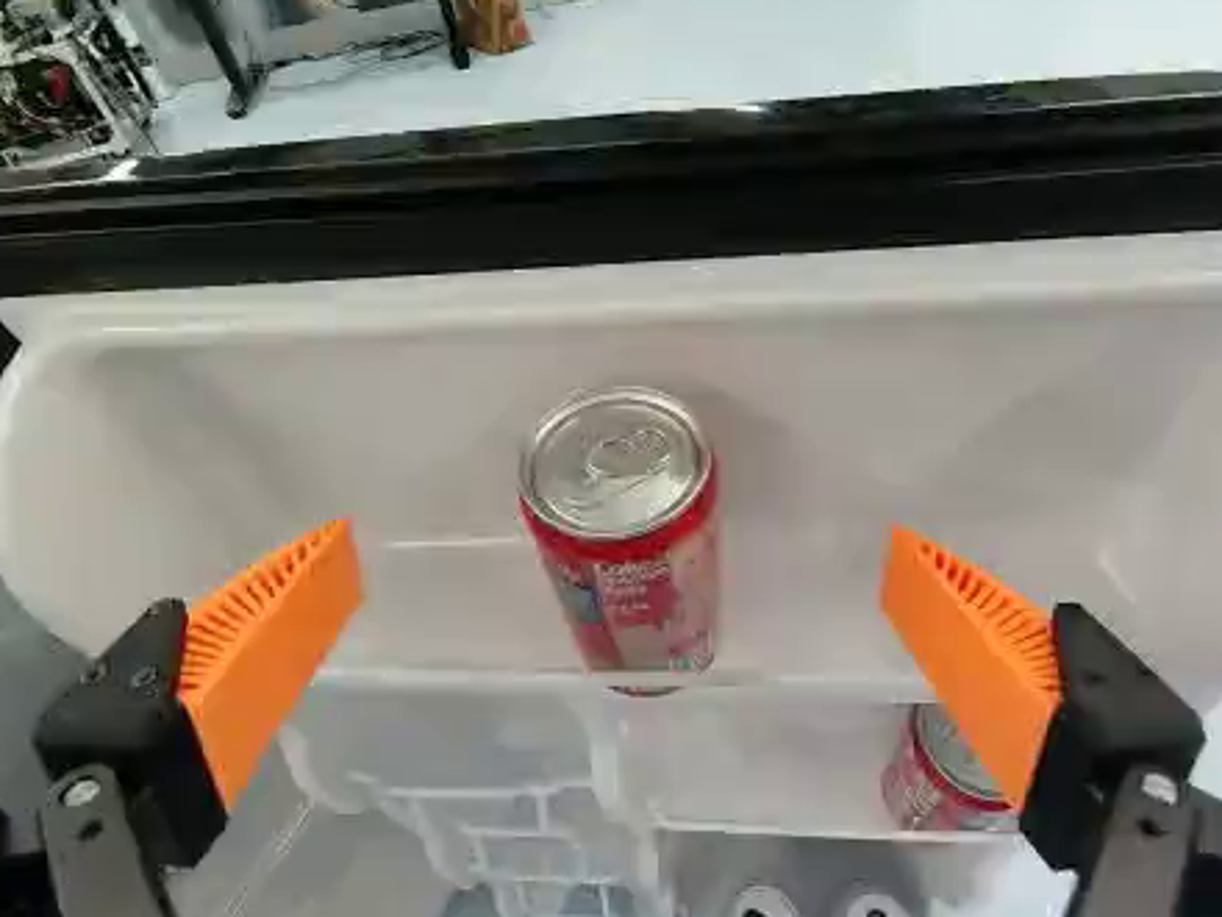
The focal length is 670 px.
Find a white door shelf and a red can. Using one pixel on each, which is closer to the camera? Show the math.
White door shelf: pixel (270, 404), depth ~ 23.6 cm
Red can: pixel (629, 546), depth ~ 16.9 cm
Compare the depths: 16.9 < 23.6
Closer: red can
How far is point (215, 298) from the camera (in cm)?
19.3
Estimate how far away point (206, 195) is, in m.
0.18
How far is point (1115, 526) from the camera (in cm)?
23.5
